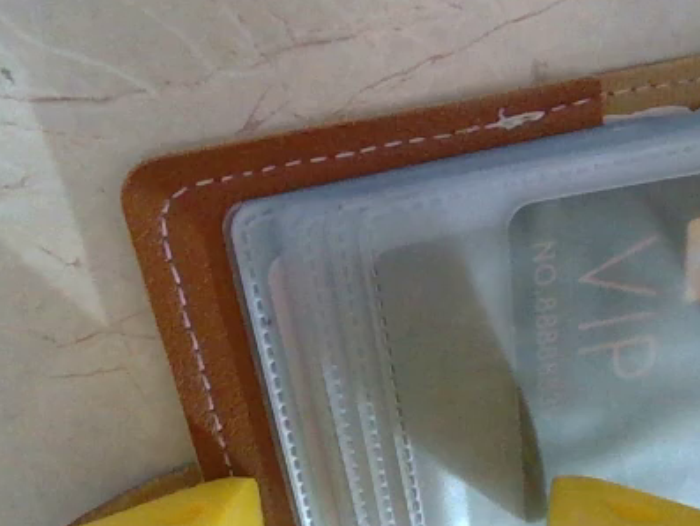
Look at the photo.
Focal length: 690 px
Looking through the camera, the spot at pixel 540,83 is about 83 mm away.
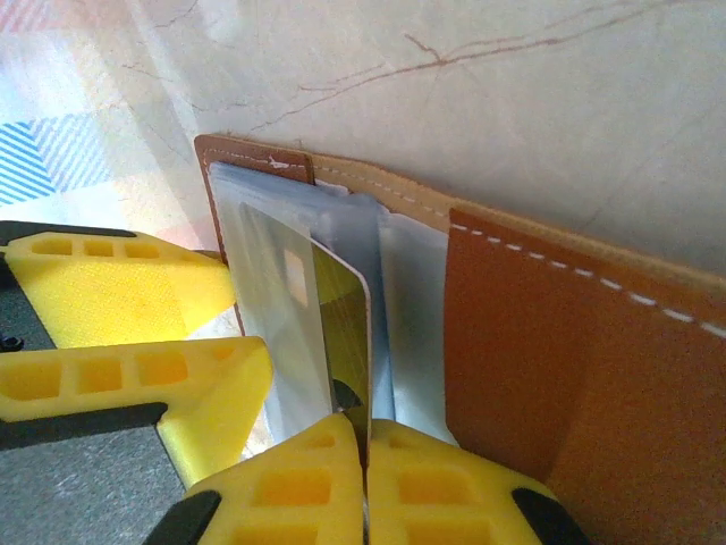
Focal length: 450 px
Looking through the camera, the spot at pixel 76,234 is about 141 mm away.
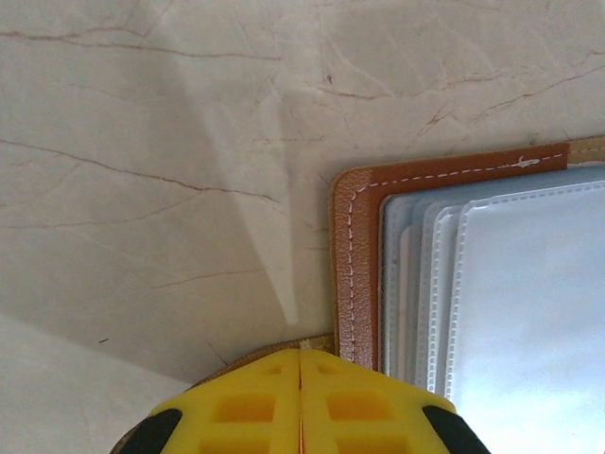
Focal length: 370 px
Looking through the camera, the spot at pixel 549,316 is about 99 mm away.
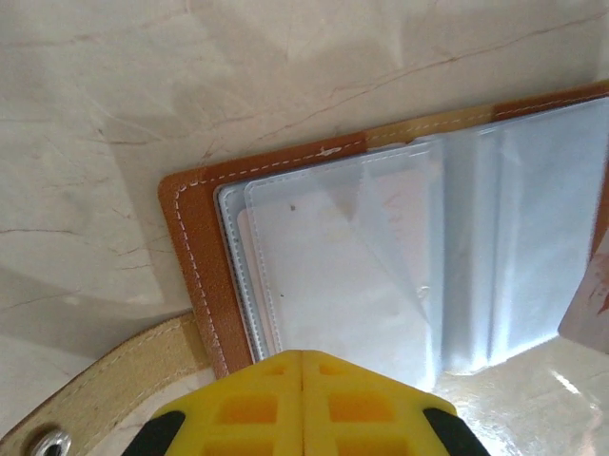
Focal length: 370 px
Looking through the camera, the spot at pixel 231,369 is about 116 mm away.
